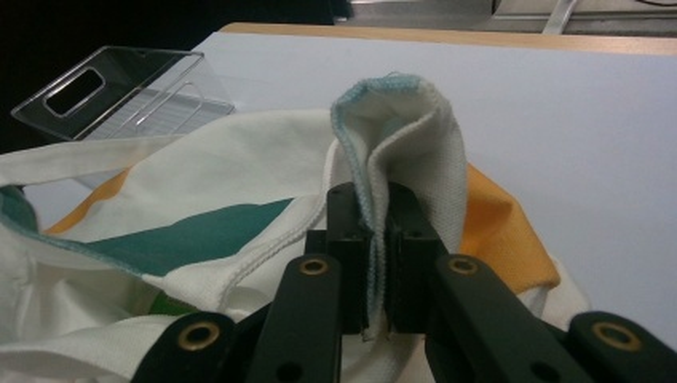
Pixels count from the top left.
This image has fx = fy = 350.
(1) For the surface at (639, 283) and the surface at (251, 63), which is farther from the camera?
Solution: the surface at (251, 63)
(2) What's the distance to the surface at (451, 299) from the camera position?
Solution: about 6.3 centimetres
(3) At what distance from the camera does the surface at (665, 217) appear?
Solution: about 22.4 centimetres
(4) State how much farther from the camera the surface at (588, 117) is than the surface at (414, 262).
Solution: about 21.3 centimetres
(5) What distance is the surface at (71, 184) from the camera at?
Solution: about 41.7 centimetres
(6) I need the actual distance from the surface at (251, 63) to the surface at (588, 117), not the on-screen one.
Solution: about 41.8 centimetres
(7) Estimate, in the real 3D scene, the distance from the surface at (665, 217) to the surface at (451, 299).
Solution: about 25.0 centimetres
